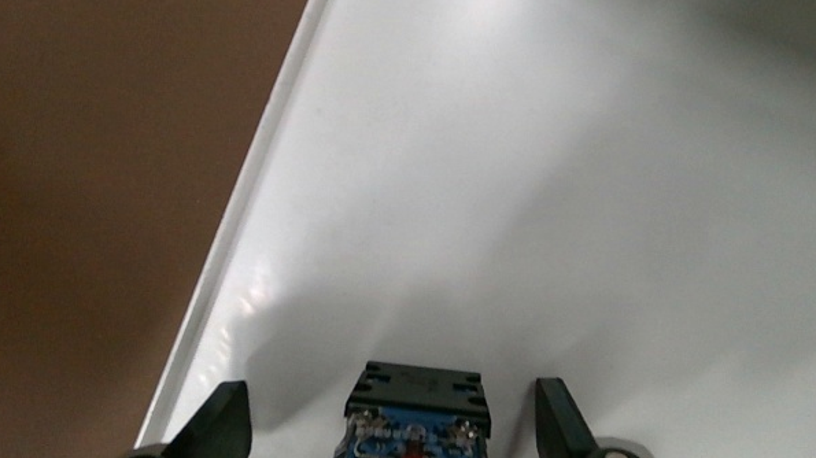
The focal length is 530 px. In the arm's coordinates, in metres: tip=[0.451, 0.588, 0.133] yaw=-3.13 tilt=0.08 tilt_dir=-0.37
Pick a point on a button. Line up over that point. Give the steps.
Button: at (412, 436)
Going straight down, the gripper lands at: (391, 392)
Error right in the image ≈ 0.009 m
Error up in the image ≈ 0.005 m (as if seen from straight overhead; perspective puts the point's pixel below the landing spot)
Image right, in the arm's axes = (cos(yaw), sin(yaw)) = (cos(-3.13), sin(-3.13)) = (-1.000, -0.012)
Image up, in the arm's axes = (-sin(yaw), cos(yaw)) = (0.012, -1.000)
Move = error right × image right + error up × image up = 0.009 × (-1.000, -0.012) + 0.005 × (0.012, -1.000) = (-0.009, -0.005) m
Target = tip + move = (0.451, 0.588) + (-0.009, -0.005) = (0.442, 0.583) m
Length of the move = √((-0.009)² + (-0.005)²) = 0.010 m
Lined up before the move (within 0.02 m)? 0.010 < 0.02, so yes
